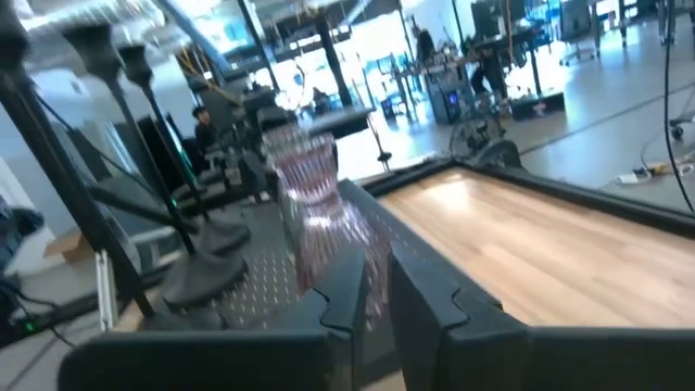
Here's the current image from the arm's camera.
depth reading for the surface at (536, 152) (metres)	3.04
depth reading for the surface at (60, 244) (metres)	5.09
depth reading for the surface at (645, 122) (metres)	2.81
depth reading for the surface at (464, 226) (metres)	0.53
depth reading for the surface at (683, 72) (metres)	3.47
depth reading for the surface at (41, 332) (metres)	0.69
